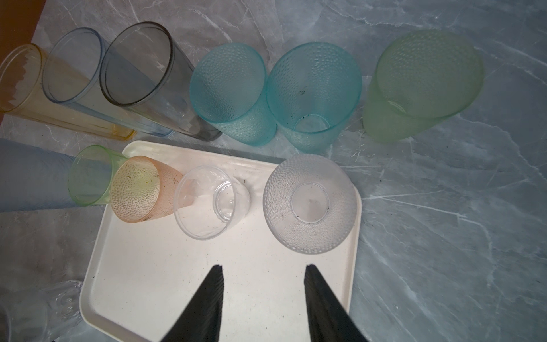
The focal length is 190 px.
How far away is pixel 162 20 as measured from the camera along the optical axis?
38.4 centimetres

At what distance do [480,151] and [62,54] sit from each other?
1.616 feet

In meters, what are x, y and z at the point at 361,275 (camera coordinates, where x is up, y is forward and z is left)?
(-0.123, 0.228, -0.113)

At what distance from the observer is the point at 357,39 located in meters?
0.282

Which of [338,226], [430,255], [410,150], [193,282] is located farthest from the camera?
[193,282]

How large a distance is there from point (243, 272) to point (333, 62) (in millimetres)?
256

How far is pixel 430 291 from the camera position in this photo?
21.1 cm

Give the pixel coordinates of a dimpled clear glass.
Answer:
(309,204)

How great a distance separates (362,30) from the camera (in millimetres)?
283

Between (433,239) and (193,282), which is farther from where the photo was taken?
(193,282)

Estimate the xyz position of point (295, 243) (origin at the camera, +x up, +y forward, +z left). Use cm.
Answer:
(-6.0, 15.7, -2.3)

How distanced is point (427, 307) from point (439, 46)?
24.6 cm

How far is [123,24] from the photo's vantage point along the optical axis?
409 millimetres

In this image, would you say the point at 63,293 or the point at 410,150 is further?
the point at 63,293

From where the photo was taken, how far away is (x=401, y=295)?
21.6cm

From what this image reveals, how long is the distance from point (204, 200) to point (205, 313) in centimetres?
23.1

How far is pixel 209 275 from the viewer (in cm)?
8.5

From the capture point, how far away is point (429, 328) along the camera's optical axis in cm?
20.5
